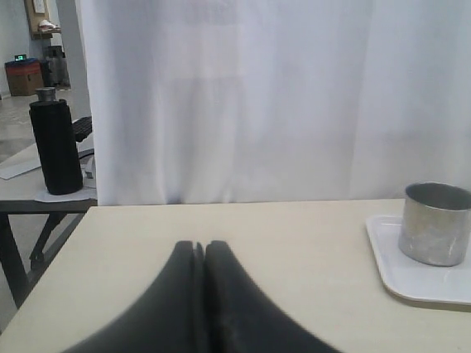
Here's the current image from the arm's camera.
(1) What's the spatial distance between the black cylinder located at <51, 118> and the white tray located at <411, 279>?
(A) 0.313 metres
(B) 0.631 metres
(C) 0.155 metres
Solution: B
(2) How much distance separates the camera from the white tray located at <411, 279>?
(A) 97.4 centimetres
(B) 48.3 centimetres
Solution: B
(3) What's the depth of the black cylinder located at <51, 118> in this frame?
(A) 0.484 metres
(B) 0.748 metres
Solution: B
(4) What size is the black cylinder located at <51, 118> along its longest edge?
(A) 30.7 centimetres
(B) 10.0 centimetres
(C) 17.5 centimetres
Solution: C
